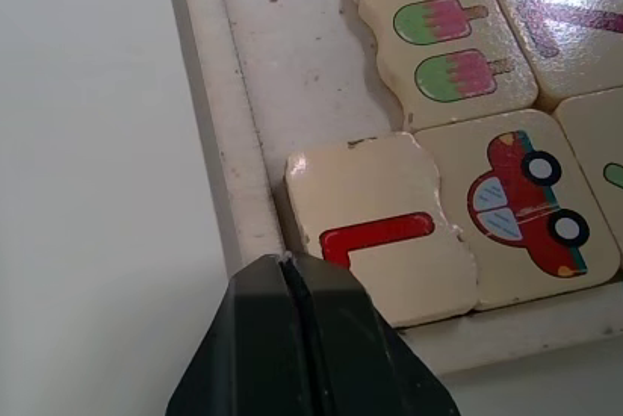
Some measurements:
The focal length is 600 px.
> Would the little car picture tile at (516, 192) make it through a 4 centimeters-wide passage?
Yes.
> Estimate depth: the little car picture tile at (516, 192).
11.0 centimeters.
> I'd like the distance from the camera to the red numeral at (377, 233).
10.8 centimeters.
